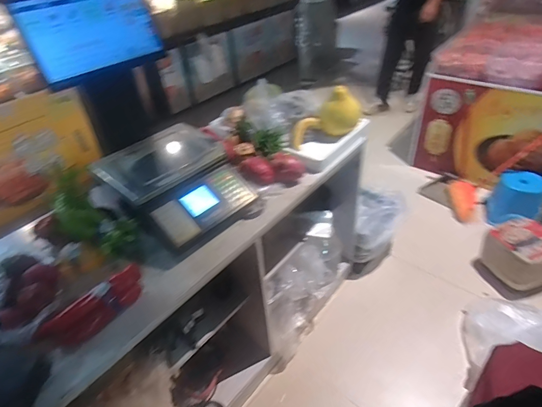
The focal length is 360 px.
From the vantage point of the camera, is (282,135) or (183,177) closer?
(183,177)

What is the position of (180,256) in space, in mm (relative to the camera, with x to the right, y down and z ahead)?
(-249, 144, 992)

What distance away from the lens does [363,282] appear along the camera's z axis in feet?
6.149

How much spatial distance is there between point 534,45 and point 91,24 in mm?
2259

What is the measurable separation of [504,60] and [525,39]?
1.082ft

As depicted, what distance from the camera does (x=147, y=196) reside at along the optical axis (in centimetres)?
97.9

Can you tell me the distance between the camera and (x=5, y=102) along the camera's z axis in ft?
6.961

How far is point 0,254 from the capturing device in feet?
3.048

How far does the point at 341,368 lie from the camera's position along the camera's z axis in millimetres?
1588

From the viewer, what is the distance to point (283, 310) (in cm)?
149.5

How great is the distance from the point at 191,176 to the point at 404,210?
120.6cm

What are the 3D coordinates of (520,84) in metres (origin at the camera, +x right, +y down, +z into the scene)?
(1.300, -0.616, 1.890)

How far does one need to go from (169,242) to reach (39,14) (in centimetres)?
64.4

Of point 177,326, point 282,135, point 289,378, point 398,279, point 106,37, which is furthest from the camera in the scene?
point 398,279

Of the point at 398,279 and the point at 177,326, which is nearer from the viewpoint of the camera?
the point at 177,326

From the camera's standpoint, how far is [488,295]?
168.5cm

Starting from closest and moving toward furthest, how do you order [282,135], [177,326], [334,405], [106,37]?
1. [106,37]
2. [177,326]
3. [282,135]
4. [334,405]

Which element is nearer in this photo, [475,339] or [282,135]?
[282,135]

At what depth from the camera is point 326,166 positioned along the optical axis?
1.290 metres

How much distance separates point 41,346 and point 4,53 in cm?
228.9

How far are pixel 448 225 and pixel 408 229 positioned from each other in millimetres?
288

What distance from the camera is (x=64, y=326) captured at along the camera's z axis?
0.804m

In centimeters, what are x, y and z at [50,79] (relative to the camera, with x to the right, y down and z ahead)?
(-56.9, -32.0, 93.6)
